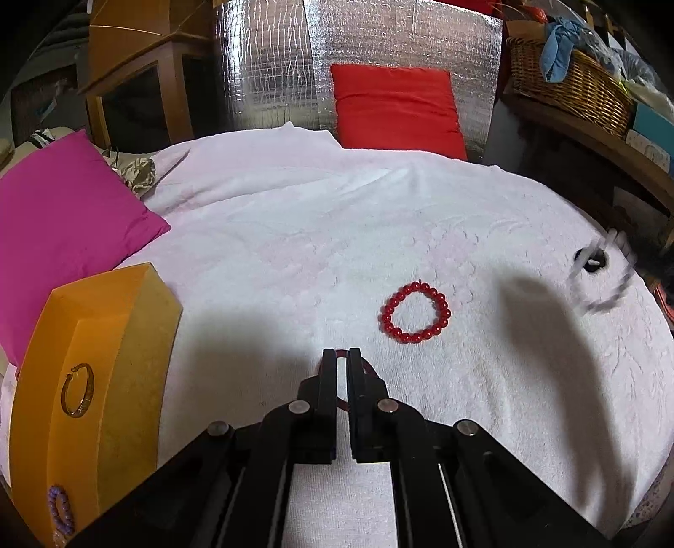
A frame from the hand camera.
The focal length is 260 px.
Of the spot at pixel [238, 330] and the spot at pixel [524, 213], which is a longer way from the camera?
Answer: The spot at pixel [524, 213], by depth.
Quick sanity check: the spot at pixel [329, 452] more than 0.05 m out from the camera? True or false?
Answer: True
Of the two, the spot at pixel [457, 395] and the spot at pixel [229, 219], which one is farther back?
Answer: It's the spot at pixel [229, 219].
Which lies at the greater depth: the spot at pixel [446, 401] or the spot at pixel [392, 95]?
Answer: The spot at pixel [392, 95] is further away.
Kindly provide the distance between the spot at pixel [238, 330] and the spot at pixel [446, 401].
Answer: Best guess: 0.179 m.
